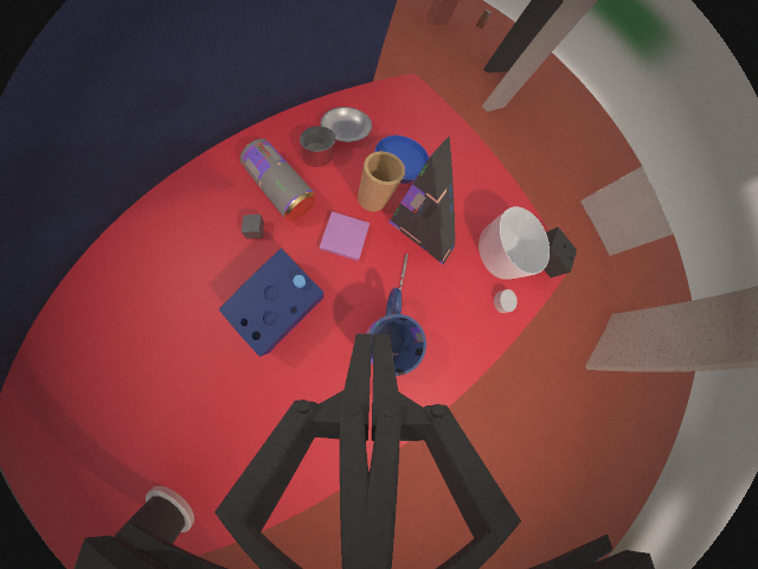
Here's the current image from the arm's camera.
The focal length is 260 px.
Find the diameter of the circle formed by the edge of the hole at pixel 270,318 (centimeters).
1.7

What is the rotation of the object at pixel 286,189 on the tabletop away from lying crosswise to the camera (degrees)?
48

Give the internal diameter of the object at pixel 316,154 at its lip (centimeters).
5.0

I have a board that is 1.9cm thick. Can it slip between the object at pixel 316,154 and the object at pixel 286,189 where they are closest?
yes

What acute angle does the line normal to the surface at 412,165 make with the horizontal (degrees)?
90

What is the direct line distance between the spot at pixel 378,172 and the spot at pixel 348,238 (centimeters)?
10.5

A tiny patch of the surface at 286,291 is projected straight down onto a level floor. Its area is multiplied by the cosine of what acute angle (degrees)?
0

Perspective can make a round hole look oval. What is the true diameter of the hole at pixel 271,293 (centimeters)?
1.8

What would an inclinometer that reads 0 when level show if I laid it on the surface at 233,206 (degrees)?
0

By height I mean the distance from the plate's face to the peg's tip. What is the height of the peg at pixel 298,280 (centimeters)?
1.1

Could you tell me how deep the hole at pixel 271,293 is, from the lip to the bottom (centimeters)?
0.4

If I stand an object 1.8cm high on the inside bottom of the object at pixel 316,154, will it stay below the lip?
yes

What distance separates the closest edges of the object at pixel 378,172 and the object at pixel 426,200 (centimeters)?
1.6

